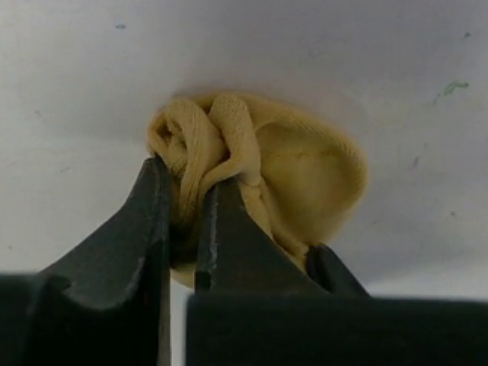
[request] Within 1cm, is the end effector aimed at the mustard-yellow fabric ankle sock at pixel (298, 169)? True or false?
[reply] False
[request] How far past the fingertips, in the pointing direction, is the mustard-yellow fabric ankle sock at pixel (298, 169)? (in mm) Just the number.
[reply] 10
